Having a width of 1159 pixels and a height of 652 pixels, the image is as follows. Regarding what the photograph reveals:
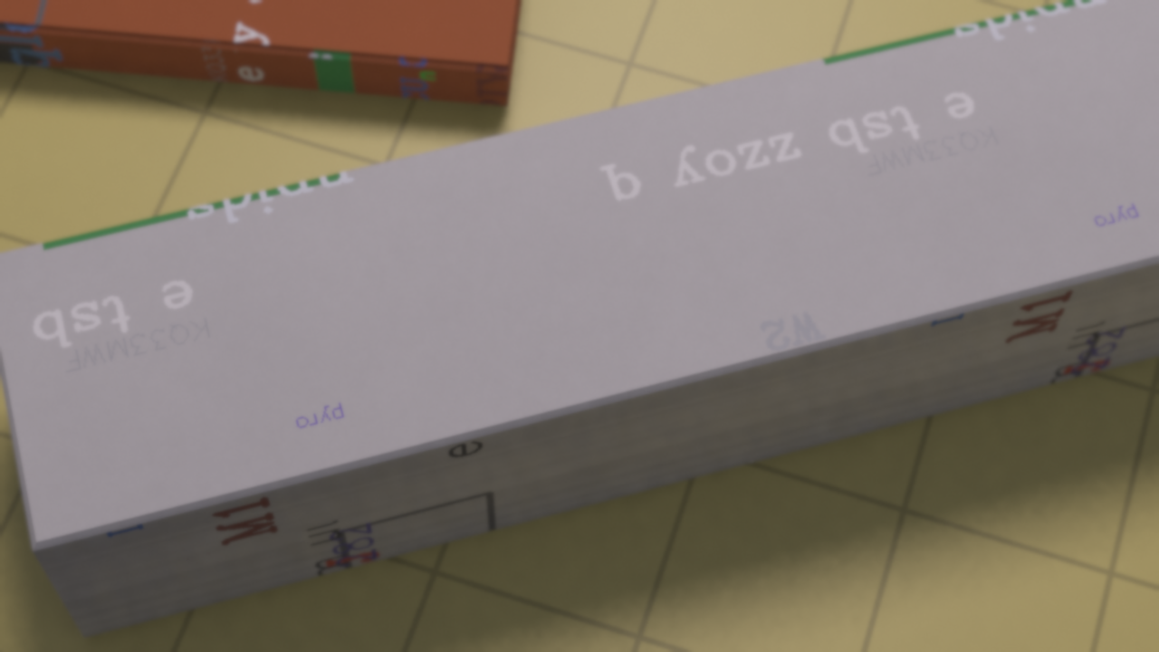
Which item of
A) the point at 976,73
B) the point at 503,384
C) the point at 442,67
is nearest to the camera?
the point at 503,384

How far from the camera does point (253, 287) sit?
304mm

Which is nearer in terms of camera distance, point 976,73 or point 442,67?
point 976,73

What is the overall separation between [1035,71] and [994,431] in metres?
0.057

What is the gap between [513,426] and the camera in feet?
0.968

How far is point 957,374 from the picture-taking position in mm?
324

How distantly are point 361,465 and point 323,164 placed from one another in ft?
0.262

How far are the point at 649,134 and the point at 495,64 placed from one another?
4.5 cm

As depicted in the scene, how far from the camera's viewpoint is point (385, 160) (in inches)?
14.05

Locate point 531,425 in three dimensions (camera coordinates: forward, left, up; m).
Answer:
(0.296, 0.007, -0.014)

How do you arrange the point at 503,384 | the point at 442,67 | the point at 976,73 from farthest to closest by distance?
the point at 442,67 → the point at 976,73 → the point at 503,384

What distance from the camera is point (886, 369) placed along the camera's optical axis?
31.4 centimetres

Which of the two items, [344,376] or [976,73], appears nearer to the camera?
[344,376]

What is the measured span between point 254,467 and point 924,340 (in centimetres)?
9.7

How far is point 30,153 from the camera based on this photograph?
1.171 ft

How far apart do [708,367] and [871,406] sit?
0.038m

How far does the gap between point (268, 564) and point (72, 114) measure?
0.308 feet

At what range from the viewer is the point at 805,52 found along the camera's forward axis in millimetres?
368

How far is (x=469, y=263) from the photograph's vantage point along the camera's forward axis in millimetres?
306

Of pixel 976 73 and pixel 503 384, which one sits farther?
pixel 976 73

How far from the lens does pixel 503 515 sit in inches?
12.68

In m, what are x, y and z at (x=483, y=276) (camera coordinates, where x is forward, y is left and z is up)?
(0.305, 0.014, 0.007)

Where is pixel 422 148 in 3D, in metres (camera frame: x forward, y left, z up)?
(0.358, 0.026, 0.030)
